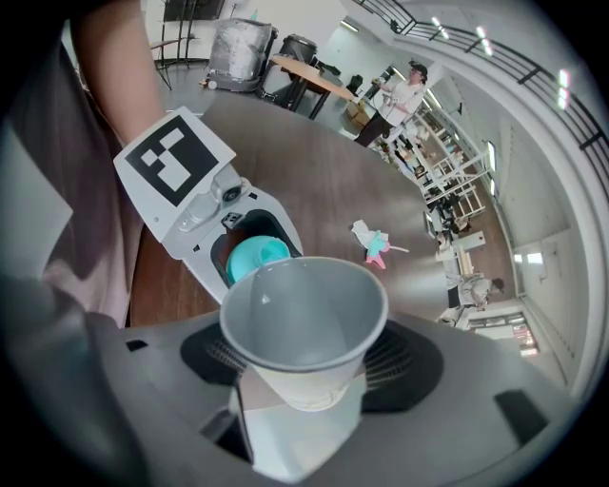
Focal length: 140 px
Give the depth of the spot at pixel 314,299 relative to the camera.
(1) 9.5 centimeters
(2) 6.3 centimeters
(1)
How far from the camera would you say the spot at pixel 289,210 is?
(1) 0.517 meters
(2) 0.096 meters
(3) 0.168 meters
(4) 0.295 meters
(4)
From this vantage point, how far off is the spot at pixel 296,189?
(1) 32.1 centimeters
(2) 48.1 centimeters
(1)
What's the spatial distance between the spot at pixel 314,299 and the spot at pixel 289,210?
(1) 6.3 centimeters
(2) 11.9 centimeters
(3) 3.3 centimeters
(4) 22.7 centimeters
(4)
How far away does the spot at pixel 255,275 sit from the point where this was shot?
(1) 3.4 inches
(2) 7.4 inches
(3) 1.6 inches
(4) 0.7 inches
(1)
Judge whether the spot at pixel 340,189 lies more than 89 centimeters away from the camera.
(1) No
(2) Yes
(1)
